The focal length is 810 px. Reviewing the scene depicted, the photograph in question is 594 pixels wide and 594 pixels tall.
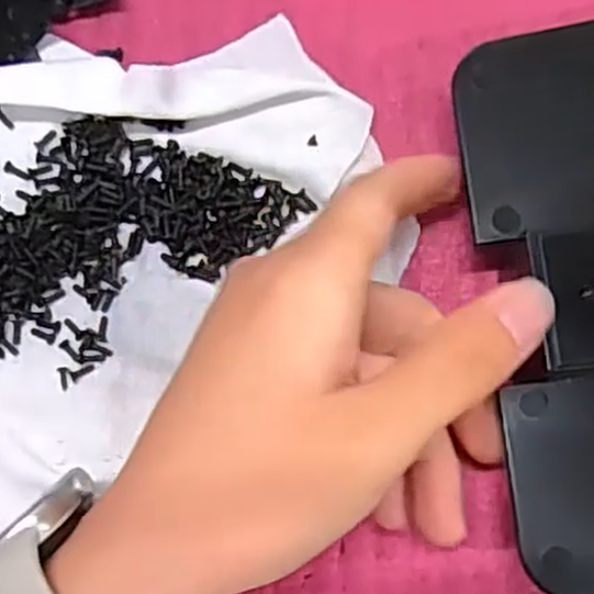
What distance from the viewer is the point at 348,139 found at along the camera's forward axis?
26.0 cm

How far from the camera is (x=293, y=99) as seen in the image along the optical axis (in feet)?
0.860

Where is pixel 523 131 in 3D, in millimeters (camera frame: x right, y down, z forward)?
(63, -45, 234)

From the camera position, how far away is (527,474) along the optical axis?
215 mm

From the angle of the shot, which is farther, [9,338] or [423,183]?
[9,338]

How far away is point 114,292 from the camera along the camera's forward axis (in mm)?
256

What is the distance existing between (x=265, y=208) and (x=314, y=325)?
85 mm

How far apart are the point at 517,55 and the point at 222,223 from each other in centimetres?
9.7

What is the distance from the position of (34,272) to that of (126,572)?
113 millimetres

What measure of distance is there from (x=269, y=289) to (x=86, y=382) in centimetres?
9.4

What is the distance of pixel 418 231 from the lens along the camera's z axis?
251mm

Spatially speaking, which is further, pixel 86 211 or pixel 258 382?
pixel 86 211

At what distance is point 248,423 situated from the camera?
17.4 cm

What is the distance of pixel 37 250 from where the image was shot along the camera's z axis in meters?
0.254

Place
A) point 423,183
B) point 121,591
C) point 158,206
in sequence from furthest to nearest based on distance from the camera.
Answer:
point 158,206 → point 423,183 → point 121,591

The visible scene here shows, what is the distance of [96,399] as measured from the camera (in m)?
0.249

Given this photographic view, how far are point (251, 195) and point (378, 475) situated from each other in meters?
0.112

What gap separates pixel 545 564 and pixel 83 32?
8.56 inches

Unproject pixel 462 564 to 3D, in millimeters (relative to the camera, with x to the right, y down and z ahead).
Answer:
(49, 79, 232)

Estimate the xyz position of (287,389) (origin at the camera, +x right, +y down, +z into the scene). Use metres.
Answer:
(-0.002, 0.020, 0.174)

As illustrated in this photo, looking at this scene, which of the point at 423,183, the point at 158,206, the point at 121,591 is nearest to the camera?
the point at 121,591

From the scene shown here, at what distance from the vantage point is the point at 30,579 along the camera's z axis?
176 millimetres

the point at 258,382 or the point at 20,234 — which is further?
the point at 20,234
